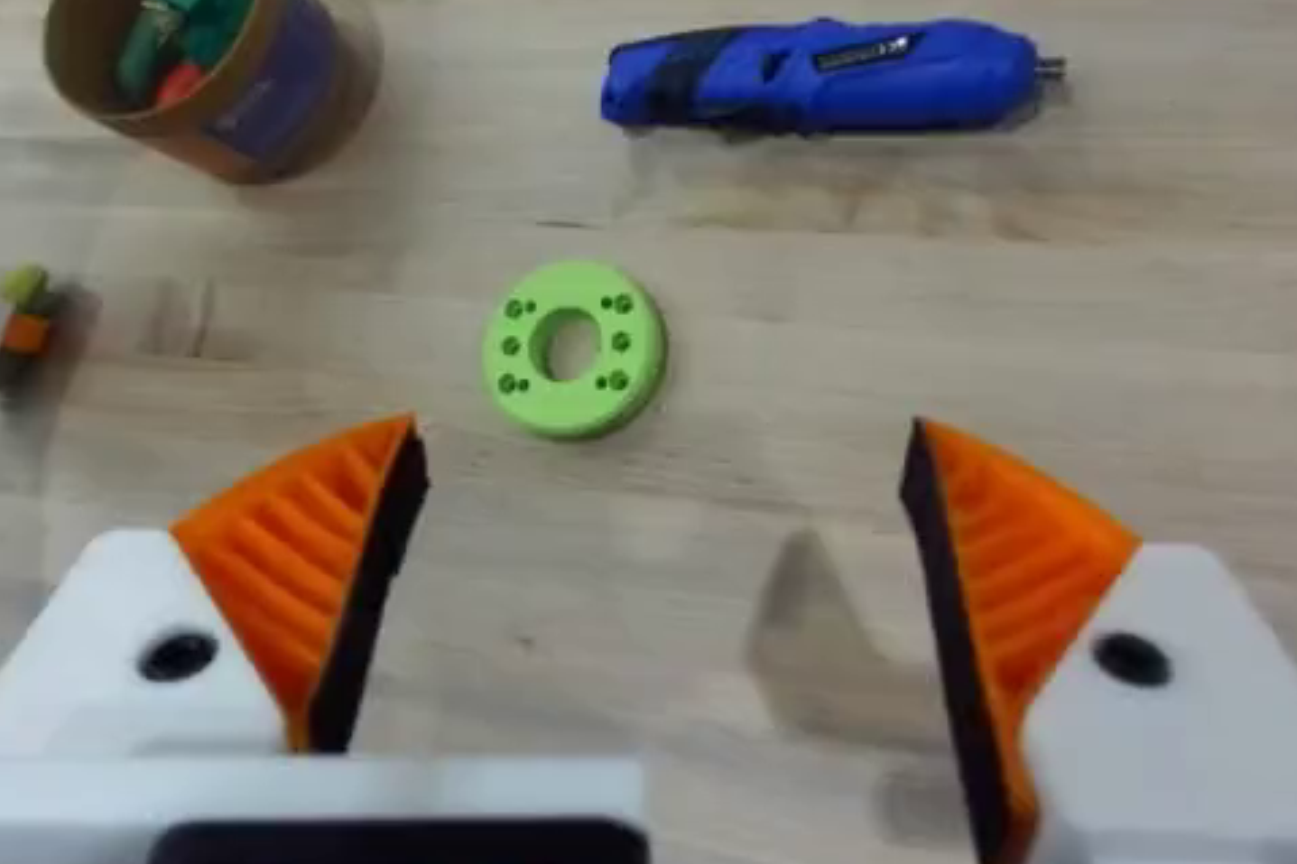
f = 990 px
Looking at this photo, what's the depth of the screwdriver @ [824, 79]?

About 45.7 cm

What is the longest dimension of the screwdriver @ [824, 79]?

About 20.6 cm

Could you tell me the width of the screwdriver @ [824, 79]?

About 5.2 cm

